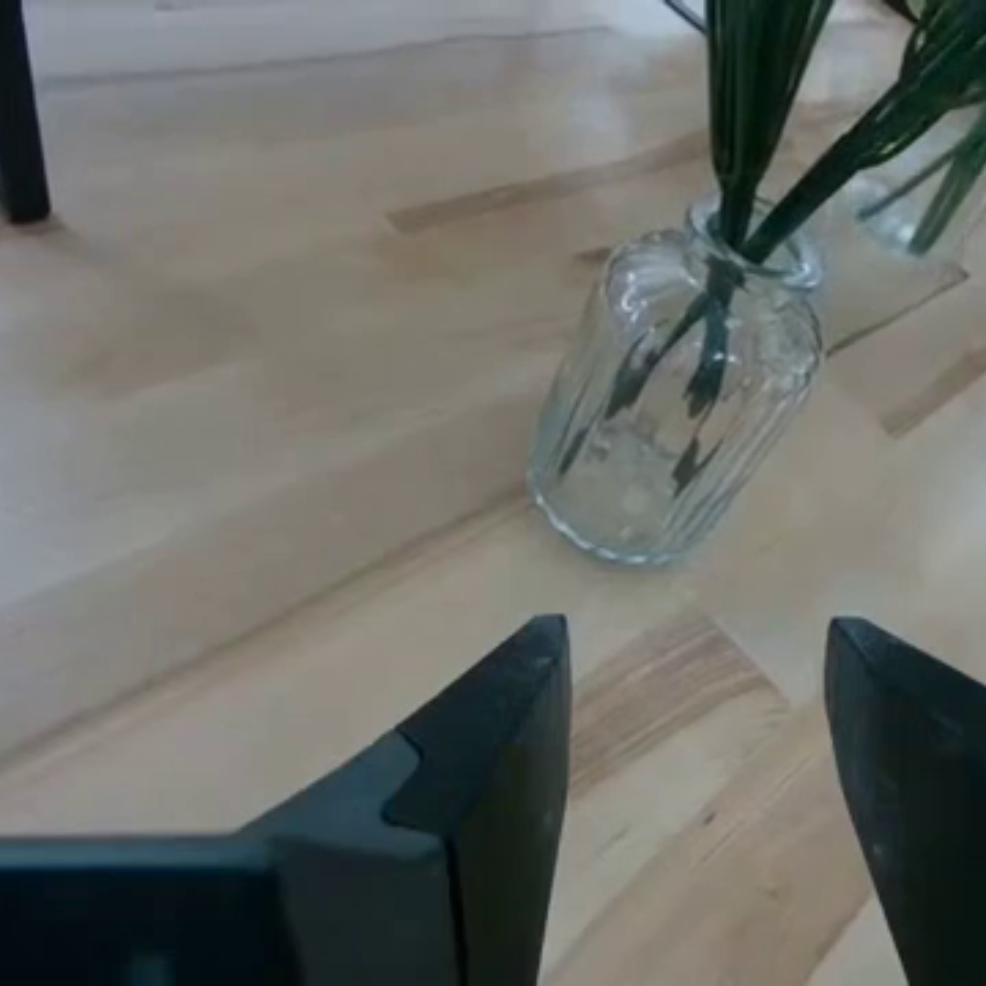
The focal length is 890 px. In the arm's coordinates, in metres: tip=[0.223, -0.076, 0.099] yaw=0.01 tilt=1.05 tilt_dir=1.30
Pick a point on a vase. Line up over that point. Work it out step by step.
Vase: pixel (688, 368)
Going straight down, the gripper lands at: (451, 866)
Gap right in the picture ≈ 0.025 m
Gap up in the picture ≈ 0.098 m
Picture right, in the arm's axes = (cos(yaw), sin(yaw)) = (cos(0.01), sin(0.01)) = (1.000, 0.010)
Picture up, in the arm's axes = (-sin(yaw), cos(yaw)) = (-0.010, 1.000)
Move = gap right * picture right + gap up * picture up = 0.025 * (1.000, 0.010) + 0.098 * (-0.010, 1.000) = (0.024, 0.098) m
New position = tip + move = (0.223, -0.076) + (0.024, 0.098) = (0.247, 0.022) m
Length of the move = sqrt(0.024^2 + 0.098^2) = 0.101 m
Lined up before the move (within 0.02 m)? 0.101 >= 0.02, so no
